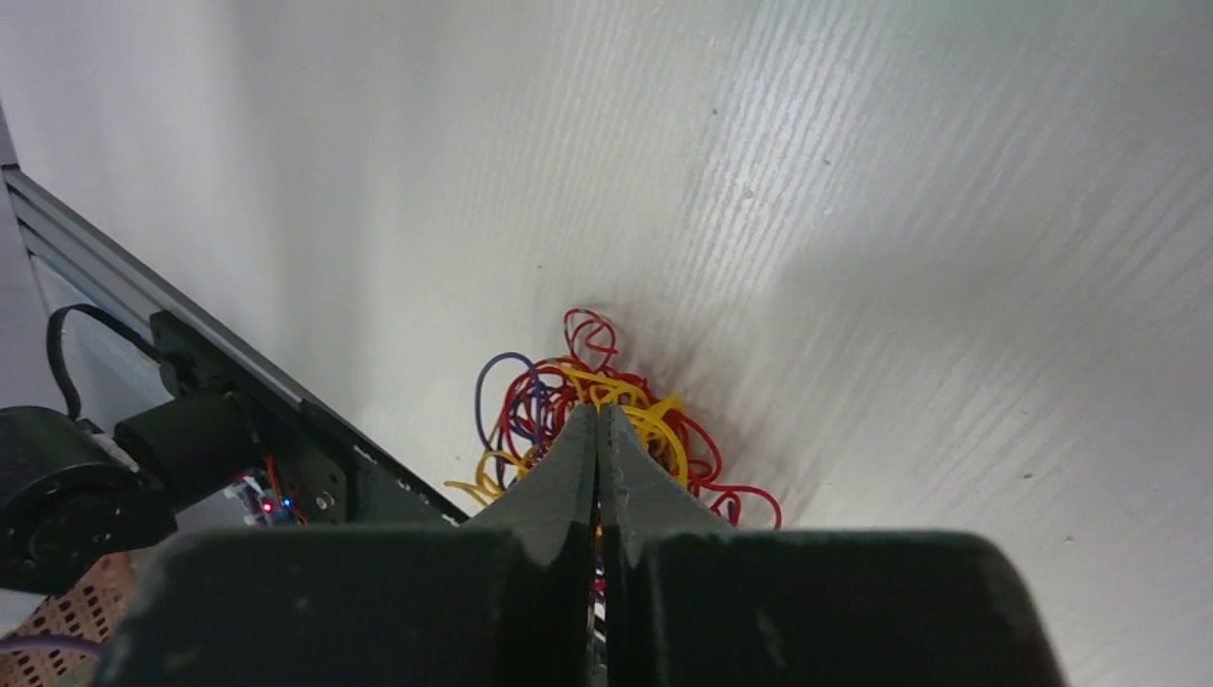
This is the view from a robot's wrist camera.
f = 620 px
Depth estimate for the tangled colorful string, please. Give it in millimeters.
211
